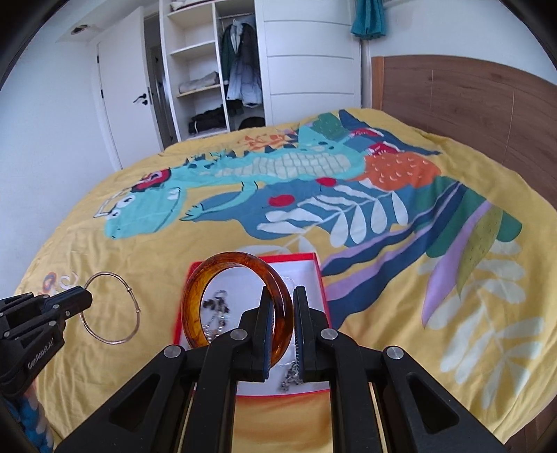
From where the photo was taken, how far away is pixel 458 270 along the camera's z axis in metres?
0.270

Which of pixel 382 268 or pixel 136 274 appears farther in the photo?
pixel 136 274

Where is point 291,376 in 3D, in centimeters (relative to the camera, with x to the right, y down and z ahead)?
(1.0, 16.8, 22.3)

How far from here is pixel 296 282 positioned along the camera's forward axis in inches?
13.20

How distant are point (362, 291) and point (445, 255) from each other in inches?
7.07

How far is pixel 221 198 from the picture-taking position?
54.8cm

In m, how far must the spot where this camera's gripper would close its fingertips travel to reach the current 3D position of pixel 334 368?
0.072

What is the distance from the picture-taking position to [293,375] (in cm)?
22.4

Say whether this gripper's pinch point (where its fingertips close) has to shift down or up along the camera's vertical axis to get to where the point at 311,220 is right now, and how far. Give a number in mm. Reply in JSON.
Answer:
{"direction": "up", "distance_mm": 73}

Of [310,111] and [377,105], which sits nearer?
[377,105]

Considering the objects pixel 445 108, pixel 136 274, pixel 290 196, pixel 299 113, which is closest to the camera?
pixel 136 274

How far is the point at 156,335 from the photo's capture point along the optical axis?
27.0 centimetres

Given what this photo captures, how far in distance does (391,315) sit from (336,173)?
45.6cm

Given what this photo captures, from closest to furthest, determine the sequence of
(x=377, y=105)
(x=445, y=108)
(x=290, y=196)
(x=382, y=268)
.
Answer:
(x=382, y=268) < (x=290, y=196) < (x=445, y=108) < (x=377, y=105)

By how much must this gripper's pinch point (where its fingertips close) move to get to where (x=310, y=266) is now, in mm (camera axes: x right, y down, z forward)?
(41, 9, 211)

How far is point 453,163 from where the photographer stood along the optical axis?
1.292 feet

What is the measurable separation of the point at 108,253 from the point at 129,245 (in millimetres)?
77

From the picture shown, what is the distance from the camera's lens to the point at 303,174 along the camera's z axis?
1.972 ft

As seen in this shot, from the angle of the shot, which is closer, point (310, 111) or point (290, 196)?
point (290, 196)

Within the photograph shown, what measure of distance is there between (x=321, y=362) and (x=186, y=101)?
1.916 metres

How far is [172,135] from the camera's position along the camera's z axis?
168.5 cm

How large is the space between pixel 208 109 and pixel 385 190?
1734 mm

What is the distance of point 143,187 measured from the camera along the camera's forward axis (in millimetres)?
696

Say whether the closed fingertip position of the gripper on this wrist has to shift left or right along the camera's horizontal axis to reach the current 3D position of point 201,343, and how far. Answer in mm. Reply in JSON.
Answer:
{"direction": "left", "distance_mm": 51}

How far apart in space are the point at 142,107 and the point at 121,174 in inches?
35.56

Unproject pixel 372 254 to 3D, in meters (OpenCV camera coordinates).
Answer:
(0.158, 0.030, 0.358)

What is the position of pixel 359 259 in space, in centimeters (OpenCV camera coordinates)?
(13.2, 3.7, 35.6)
